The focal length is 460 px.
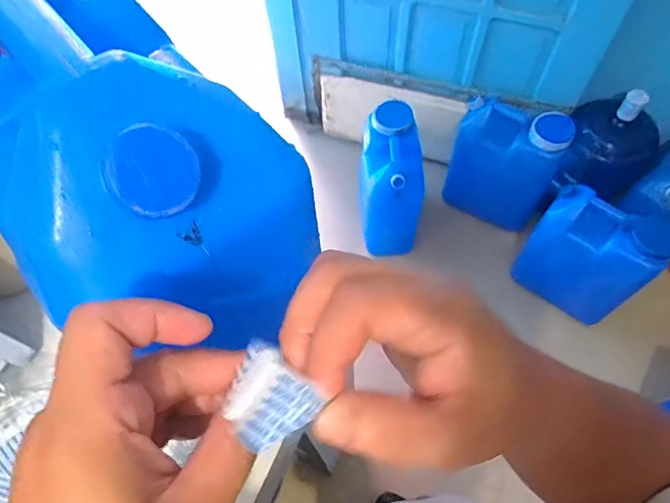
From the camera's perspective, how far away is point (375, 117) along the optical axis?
142.7 centimetres

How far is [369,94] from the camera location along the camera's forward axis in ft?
5.40

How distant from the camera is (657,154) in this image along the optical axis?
133.2 cm

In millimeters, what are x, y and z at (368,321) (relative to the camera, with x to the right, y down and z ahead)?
(12, 27, 169)

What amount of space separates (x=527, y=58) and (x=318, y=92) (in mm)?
703

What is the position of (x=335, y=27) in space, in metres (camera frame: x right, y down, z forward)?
(-0.001, -0.684, 1.523)

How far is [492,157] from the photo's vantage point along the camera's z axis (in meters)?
1.48

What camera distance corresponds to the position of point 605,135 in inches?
54.29

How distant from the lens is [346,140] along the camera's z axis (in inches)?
73.94

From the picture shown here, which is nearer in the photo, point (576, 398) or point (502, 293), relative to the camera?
point (576, 398)

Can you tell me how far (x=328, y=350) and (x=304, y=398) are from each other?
0.02 m

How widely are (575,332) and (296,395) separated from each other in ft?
5.69

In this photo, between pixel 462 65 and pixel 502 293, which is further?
pixel 502 293

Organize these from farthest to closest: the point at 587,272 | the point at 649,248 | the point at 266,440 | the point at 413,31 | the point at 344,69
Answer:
the point at 344,69 > the point at 413,31 > the point at 587,272 > the point at 649,248 > the point at 266,440

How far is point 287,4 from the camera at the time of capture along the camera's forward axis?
5.168 feet

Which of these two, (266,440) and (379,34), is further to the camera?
(379,34)

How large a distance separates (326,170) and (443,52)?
0.74 metres

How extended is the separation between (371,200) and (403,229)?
5.55 inches

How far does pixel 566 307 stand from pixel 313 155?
1.20 m

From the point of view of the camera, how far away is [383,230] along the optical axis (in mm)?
1462

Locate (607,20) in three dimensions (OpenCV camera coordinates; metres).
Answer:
(0.704, -0.587, 1.265)

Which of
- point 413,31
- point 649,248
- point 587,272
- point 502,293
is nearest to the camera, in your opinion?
point 649,248

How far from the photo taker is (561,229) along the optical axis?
125.6 centimetres
